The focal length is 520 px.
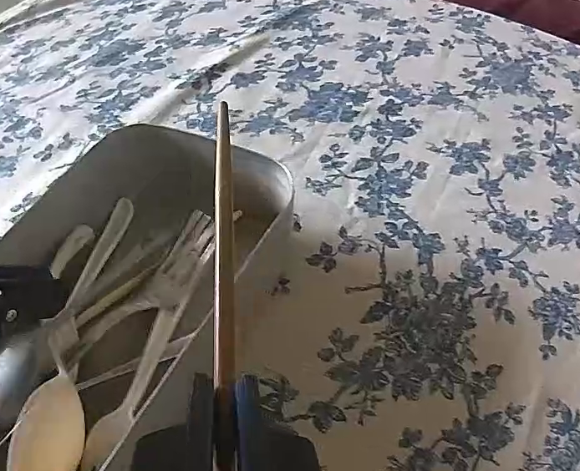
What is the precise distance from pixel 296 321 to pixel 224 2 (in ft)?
1.39

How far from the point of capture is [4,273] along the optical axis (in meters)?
0.19

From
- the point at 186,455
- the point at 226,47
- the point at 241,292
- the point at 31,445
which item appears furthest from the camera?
the point at 226,47

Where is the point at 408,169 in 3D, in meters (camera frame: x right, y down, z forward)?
(0.082, -0.045, 0.348)

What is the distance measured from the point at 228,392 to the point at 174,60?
0.40 m

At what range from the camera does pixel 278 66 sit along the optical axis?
43.9cm

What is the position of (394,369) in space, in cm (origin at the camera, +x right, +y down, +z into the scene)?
(5.3, 6.6, 24.8)

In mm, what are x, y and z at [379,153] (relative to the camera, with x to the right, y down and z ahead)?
(64, -58, 358)

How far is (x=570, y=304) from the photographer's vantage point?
27.3 centimetres

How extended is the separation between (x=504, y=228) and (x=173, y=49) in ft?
1.11

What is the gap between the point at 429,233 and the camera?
309 millimetres

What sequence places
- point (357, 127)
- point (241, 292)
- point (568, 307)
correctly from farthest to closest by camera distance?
point (357, 127) > point (568, 307) > point (241, 292)

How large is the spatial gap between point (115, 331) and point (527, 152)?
320 millimetres

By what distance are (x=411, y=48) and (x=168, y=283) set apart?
0.34m

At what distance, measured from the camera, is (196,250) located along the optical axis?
0.28 metres

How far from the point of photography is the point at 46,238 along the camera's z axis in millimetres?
260

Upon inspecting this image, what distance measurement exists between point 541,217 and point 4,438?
1.133 ft

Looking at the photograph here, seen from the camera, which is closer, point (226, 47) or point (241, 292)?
point (241, 292)

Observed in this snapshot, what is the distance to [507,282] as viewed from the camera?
28.4cm

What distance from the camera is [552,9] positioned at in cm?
84.9

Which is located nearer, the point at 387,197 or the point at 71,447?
the point at 71,447

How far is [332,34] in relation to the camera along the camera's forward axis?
483 mm

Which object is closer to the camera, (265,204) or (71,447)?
(71,447)
